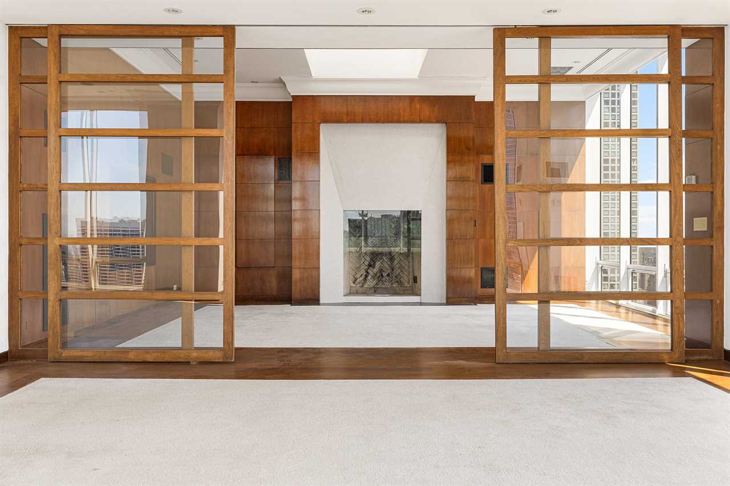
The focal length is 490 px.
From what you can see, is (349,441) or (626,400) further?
(626,400)

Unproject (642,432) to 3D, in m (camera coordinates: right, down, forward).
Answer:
(1.37, 0.93, 2.43)

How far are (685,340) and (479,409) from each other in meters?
2.24

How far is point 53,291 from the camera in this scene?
3848mm

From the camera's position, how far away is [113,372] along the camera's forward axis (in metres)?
3.56

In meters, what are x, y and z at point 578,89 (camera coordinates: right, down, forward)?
(1.65, -1.19, 3.82)

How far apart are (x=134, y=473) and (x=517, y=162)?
322 centimetres

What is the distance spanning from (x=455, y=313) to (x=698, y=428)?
13.1 ft

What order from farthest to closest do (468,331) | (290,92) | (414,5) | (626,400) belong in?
(290,92), (468,331), (414,5), (626,400)

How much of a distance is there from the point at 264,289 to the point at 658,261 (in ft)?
18.1

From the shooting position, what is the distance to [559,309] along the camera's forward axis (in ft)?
12.6

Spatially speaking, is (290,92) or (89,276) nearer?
(89,276)

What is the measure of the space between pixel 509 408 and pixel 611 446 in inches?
23.9

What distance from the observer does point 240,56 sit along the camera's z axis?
622cm

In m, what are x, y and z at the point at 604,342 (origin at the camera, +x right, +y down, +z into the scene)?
(1.87, 0.78, 3.87)

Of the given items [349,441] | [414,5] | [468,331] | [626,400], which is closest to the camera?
[349,441]

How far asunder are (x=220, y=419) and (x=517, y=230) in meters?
2.54

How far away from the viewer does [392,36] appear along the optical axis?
4.16 meters

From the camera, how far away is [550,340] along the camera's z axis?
3.85 m

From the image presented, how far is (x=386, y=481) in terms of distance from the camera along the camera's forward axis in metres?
1.96

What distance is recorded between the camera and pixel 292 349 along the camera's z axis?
14.3 feet

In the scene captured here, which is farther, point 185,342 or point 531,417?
point 185,342

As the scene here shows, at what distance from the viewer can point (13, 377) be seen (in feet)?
11.3
